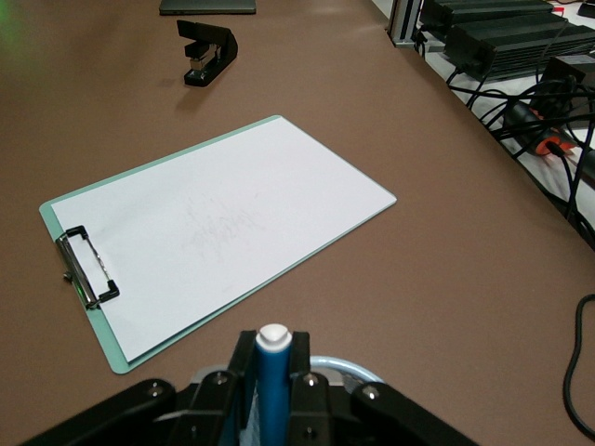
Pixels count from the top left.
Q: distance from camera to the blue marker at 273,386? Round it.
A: 14 centimeters.
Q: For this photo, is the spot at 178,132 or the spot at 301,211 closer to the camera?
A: The spot at 301,211.
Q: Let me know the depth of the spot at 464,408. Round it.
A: 25 centimeters.
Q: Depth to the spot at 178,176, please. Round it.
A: 41 centimeters.
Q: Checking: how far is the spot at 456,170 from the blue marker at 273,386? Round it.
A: 39 centimeters.
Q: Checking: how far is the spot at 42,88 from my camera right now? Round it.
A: 54 centimeters.
